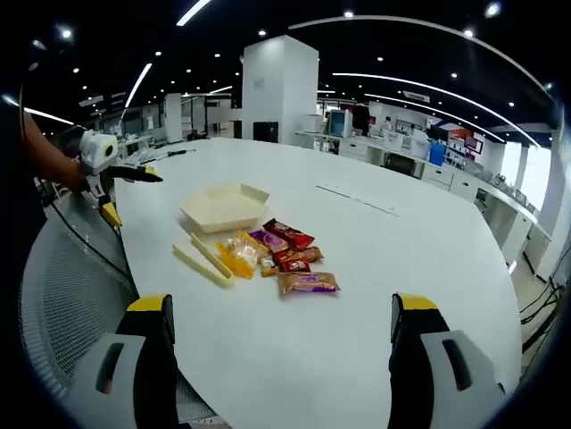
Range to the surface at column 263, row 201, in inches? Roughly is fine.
The depth is 19 inches.

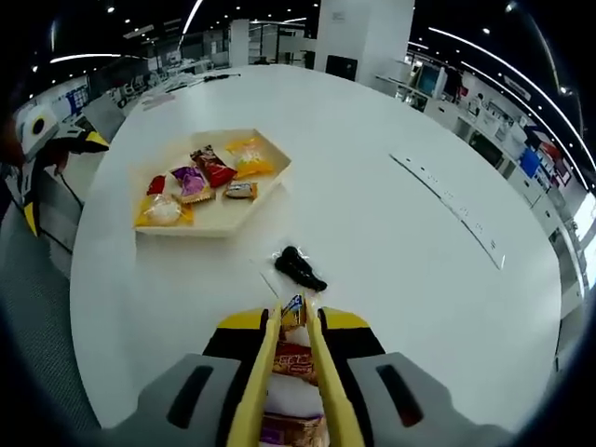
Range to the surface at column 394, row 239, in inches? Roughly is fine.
The depth is 8 inches.

